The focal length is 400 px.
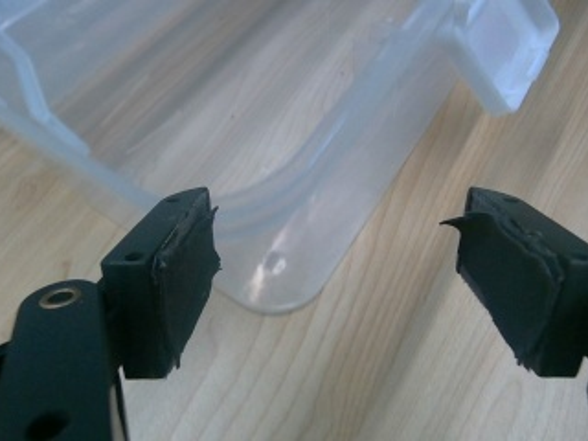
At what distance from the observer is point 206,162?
9.97 inches

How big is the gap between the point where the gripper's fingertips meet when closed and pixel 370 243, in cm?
10.2

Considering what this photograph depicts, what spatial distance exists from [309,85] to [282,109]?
28 mm

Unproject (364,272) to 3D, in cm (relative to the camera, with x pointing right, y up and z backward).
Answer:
(3.6, -2.7, -20.1)

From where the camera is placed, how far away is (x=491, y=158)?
224mm

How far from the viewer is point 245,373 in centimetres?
18.6

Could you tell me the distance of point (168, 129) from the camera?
0.897 ft

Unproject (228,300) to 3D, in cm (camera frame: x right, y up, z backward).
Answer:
(-3.3, -4.1, -20.5)

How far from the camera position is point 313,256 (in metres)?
0.21

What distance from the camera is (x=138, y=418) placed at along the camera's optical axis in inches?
7.21

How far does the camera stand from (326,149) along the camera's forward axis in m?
0.24

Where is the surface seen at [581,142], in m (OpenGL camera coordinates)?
(0.165, 0.045, -0.221)

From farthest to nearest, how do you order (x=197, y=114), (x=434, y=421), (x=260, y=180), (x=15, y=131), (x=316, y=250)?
(x=15, y=131), (x=197, y=114), (x=260, y=180), (x=316, y=250), (x=434, y=421)

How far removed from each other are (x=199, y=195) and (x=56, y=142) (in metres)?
0.24

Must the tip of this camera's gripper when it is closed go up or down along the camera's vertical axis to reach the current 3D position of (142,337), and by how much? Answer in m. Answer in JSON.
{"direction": "down", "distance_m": 0.020}

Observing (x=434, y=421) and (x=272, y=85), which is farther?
(x=272, y=85)

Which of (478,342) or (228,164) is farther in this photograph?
(228,164)

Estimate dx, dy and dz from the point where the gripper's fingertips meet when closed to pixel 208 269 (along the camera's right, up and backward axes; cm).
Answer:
(-3.5, -1.0, 1.0)

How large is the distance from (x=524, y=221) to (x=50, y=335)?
0.09 metres

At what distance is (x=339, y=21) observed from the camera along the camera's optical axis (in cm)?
30.7

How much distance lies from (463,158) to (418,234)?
0.189 feet

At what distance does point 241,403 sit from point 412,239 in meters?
0.12

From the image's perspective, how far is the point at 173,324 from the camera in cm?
8.0

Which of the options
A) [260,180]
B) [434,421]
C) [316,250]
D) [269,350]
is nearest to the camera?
[434,421]

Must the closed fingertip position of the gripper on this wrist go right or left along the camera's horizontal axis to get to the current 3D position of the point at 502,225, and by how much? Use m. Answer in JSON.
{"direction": "right", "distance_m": 0.032}

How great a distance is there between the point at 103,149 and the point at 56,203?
46mm
